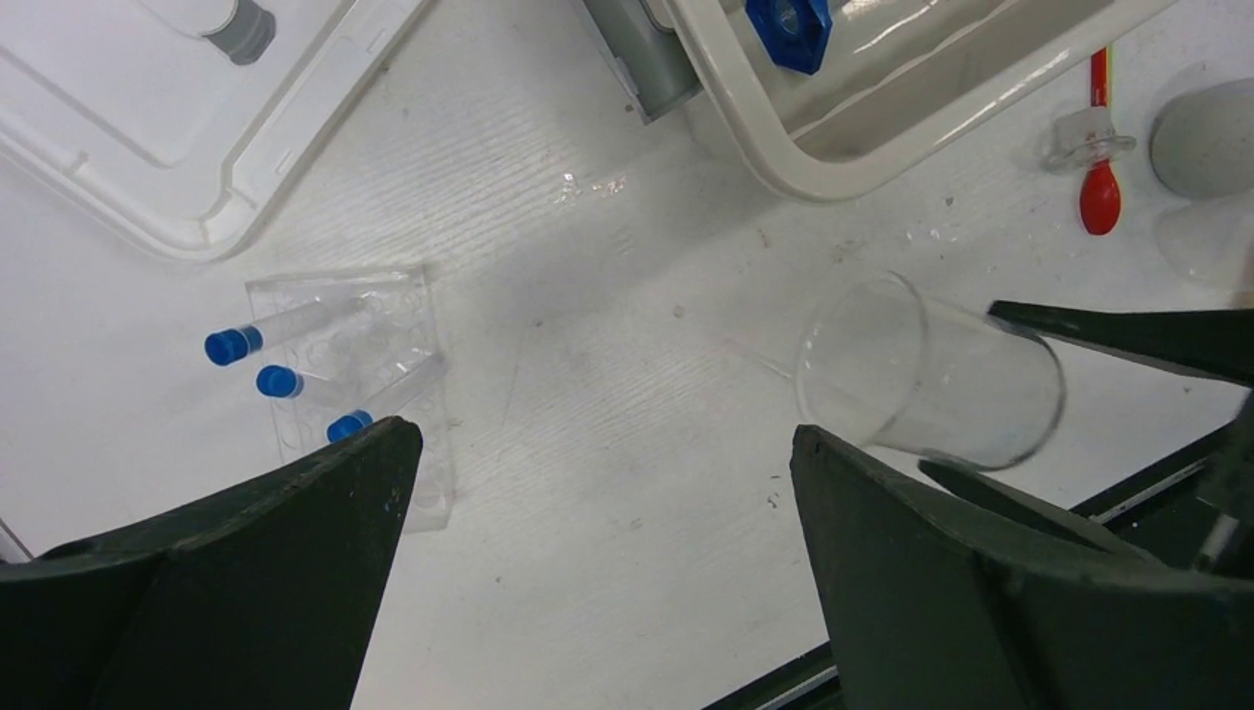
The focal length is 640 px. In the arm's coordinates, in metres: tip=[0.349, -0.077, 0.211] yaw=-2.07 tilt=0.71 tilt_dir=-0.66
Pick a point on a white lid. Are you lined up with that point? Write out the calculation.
White lid: at (163, 132)
Spot straight below the gripper: (566, 323)
Offset right in the image: about -0.190 m
Offset up in the image: about 0.094 m
Image right, in the arm's axes = (cos(yaw), sin(yaw)) = (cos(-2.07), sin(-2.07)) = (-0.479, -0.878)
Image up, in the arm's axes = (-sin(yaw), cos(yaw)) = (0.878, -0.479)
Move = offset right * image right + offset up * image up = -0.190 * (-0.479, -0.878) + 0.094 * (0.878, -0.479) = (0.174, 0.122) m
New position = tip + move = (0.349, -0.077) + (0.174, 0.122) = (0.523, 0.045) m
Distance to move = sqrt(0.174^2 + 0.122^2) = 0.213 m
Lined up (within 0.02 m)? 0.213 >= 0.02, so no
